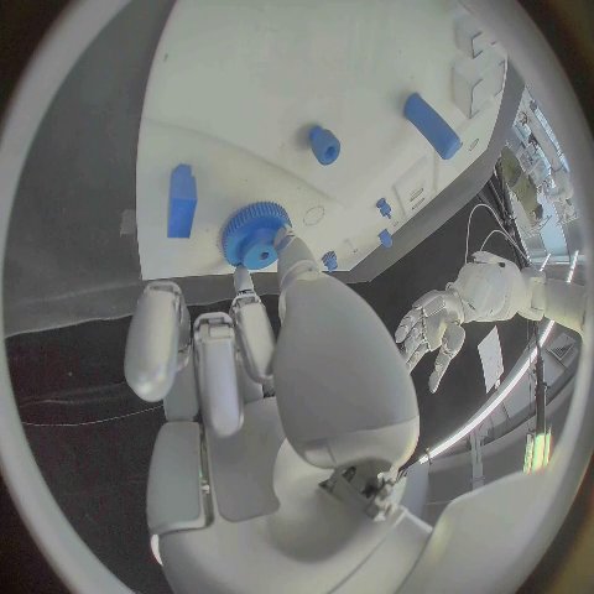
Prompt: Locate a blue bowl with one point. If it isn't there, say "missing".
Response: missing

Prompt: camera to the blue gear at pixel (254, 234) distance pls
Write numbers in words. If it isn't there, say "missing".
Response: twelve centimetres

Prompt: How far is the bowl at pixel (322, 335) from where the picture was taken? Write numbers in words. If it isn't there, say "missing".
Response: missing

